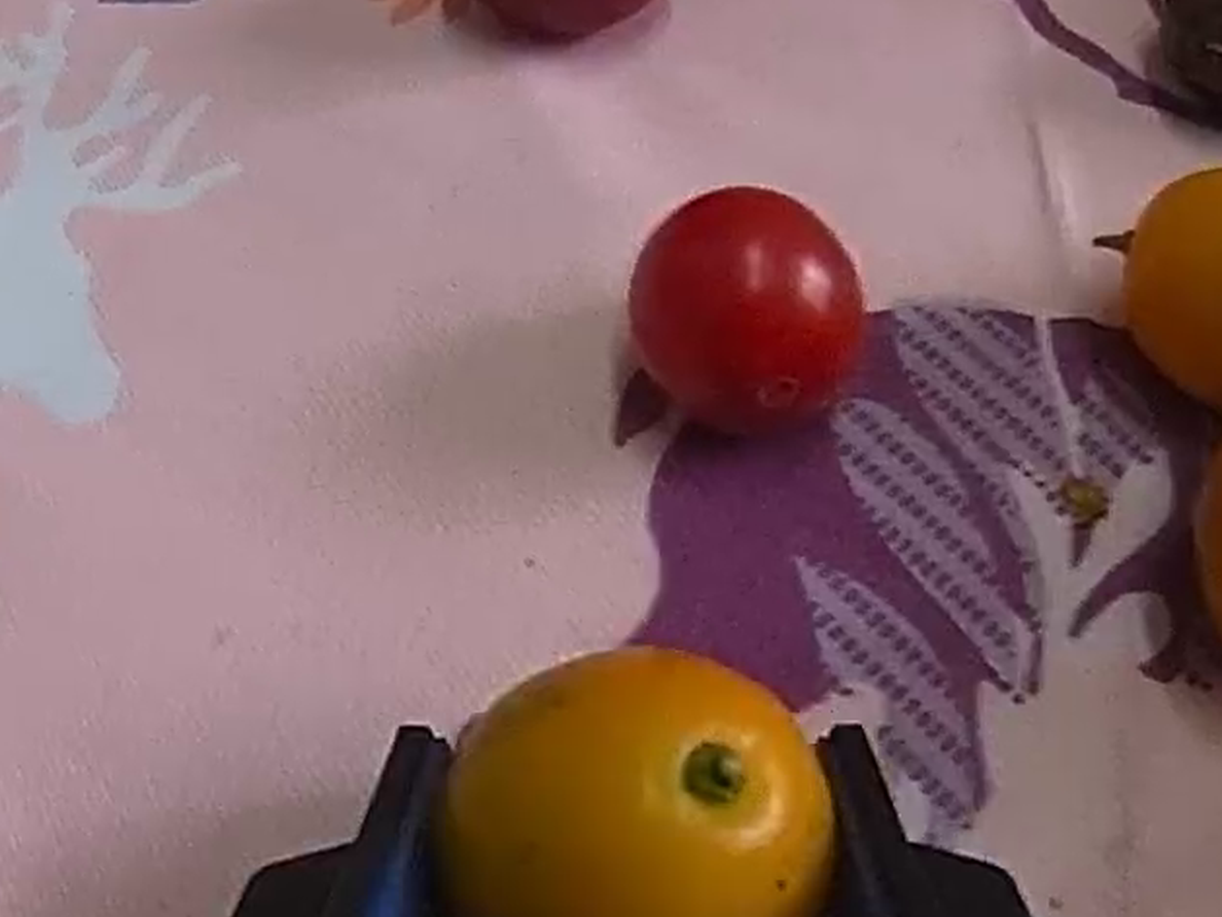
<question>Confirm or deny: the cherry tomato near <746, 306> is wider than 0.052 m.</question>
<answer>no</answer>
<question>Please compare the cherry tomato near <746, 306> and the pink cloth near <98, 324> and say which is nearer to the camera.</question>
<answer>the cherry tomato</answer>
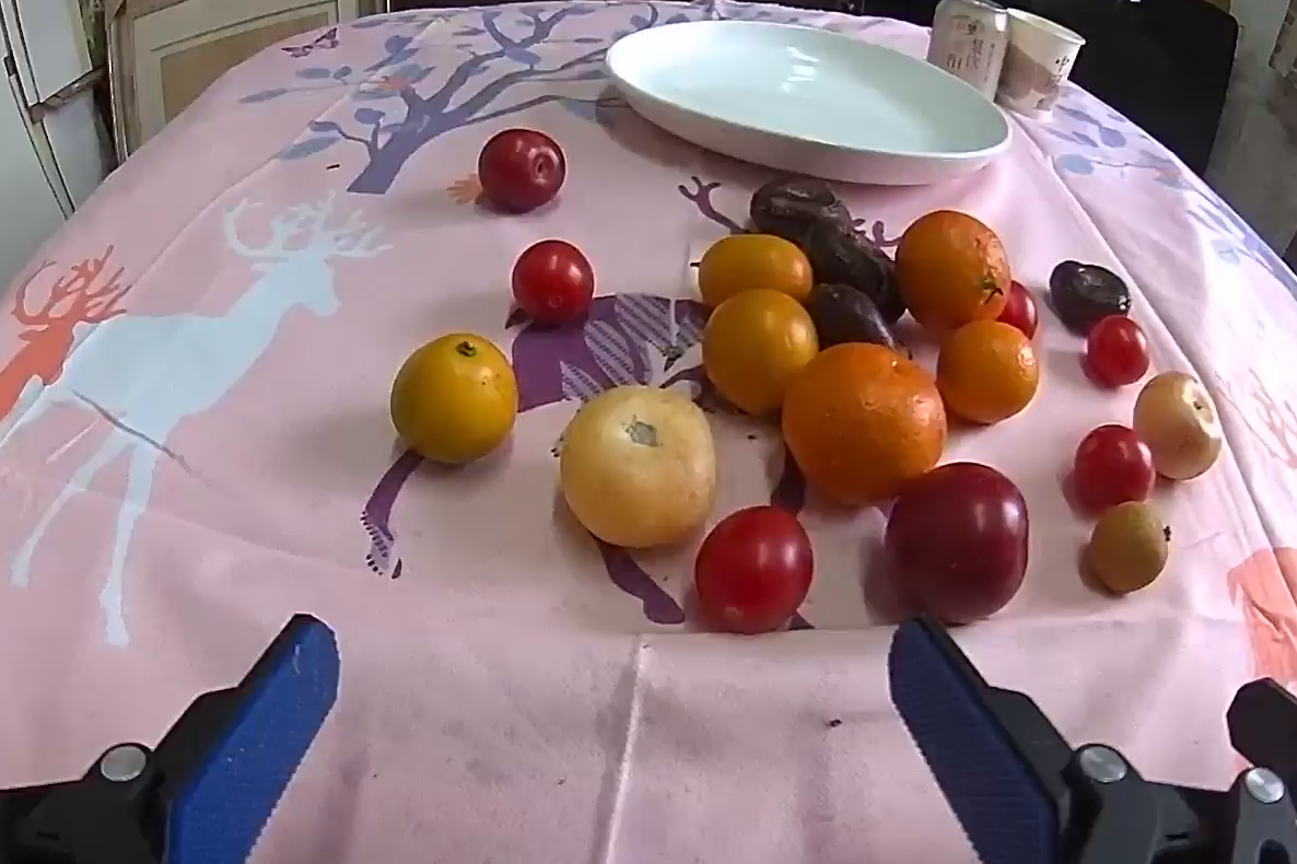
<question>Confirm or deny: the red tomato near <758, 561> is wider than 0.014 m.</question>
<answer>yes</answer>
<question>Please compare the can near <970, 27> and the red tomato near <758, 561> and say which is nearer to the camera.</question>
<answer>the red tomato</answer>
